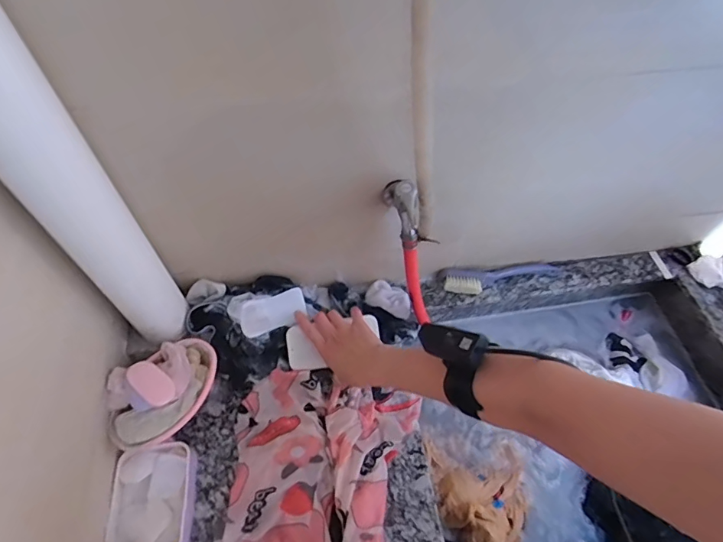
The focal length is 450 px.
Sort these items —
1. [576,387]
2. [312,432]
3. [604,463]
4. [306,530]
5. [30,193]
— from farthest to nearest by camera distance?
[312,432] → [306,530] → [30,193] → [576,387] → [604,463]

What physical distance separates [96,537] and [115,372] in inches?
7.27

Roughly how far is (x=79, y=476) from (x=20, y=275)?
24.2cm

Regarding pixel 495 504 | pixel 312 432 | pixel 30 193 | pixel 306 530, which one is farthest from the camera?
pixel 495 504

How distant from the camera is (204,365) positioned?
0.652m

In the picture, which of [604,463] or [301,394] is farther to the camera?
[301,394]

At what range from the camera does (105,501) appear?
579mm

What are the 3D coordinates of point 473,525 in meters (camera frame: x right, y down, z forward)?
(0.165, 0.370, 0.675)

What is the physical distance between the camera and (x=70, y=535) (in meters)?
0.504

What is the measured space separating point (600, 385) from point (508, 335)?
51.0cm

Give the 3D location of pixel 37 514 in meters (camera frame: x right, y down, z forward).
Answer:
(-0.308, 0.230, 0.458)

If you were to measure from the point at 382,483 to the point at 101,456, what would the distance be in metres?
0.354

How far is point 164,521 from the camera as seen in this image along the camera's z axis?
0.588 metres

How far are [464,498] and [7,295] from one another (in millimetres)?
641

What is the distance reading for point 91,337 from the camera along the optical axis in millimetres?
576

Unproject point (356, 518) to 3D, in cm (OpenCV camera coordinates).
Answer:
(-0.5, 30.4, 57.4)

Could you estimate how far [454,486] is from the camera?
71.3 centimetres

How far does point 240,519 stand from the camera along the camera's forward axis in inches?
23.29

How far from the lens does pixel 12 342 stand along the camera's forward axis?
445mm

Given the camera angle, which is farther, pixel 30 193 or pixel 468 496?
pixel 468 496

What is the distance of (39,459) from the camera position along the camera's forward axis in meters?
0.473

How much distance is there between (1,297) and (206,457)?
33.5 cm
